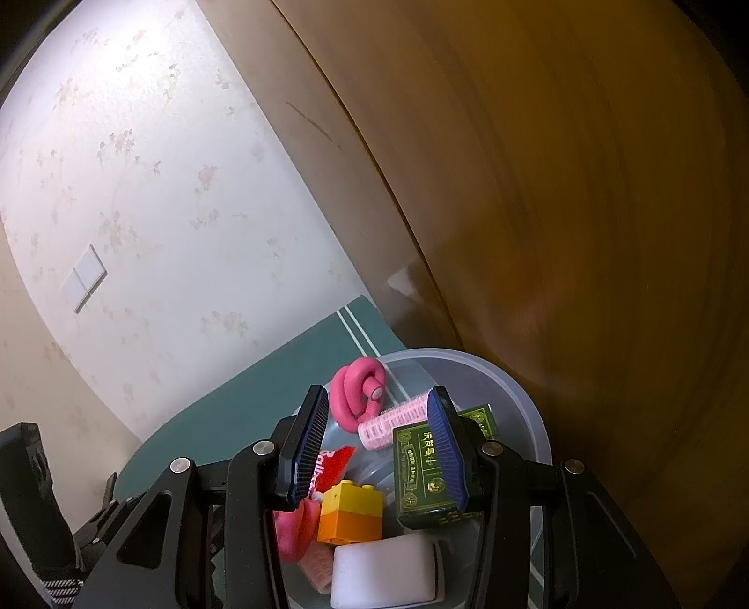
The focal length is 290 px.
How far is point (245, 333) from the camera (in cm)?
61.0
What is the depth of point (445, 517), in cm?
12.8
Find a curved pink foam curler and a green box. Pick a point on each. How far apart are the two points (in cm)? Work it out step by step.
Curved pink foam curler: pixel (357, 385), depth ≈ 23.4 cm
Green box: pixel (425, 504), depth ≈ 12.8 cm
Gap across the image ≈ 5.9 cm
Depth gap = 23.4 − 12.8 = 10.6 cm
Straight-line distance = √(gap across the image² + depth gap²) = √(5.9² + 10.6²) = 12.1 cm
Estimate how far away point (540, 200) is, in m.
0.076
